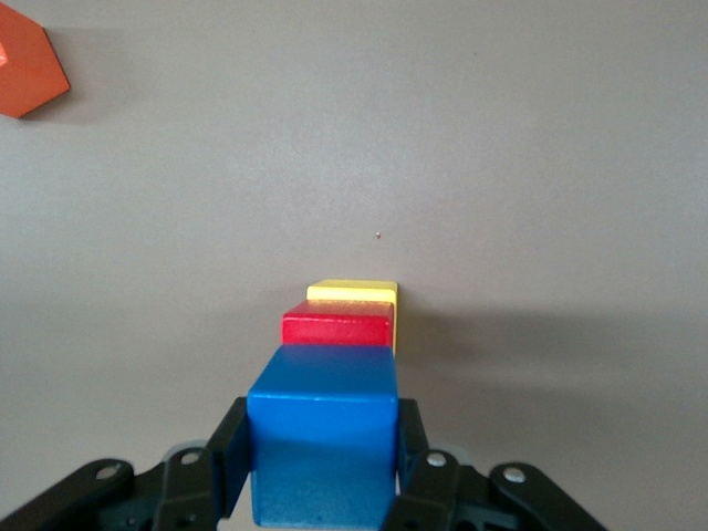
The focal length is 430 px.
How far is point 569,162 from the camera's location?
0.26 meters

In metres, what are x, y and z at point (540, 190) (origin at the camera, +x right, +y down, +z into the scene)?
(0.114, -0.048, 0.266)

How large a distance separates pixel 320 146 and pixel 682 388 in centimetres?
27.4

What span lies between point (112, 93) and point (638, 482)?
17.10 inches

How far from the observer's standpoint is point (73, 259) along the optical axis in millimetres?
304

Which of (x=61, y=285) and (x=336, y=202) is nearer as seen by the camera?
(x=336, y=202)

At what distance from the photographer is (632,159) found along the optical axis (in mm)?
259

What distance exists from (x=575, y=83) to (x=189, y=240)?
0.27m

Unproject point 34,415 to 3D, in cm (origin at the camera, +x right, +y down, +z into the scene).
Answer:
(-23.9, 11.0, 31.5)

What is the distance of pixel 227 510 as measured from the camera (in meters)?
0.12

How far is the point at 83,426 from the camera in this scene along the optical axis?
31.1 cm

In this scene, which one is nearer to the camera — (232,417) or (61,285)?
(232,417)

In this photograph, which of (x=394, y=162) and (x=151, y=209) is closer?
(x=394, y=162)

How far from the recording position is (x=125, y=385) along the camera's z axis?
1.002 ft

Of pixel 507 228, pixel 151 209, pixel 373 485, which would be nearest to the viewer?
pixel 373 485

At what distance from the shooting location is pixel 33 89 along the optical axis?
28.1 centimetres

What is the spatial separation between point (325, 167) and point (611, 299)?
0.20 meters

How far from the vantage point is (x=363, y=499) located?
13.9cm

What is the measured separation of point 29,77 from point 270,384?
0.27m

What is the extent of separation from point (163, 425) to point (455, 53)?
0.32m

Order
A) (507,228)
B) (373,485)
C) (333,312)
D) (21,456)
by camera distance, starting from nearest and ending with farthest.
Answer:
(373,485), (333,312), (507,228), (21,456)

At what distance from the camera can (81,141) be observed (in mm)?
298

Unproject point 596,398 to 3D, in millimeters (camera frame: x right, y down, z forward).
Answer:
(153, 84, 270)
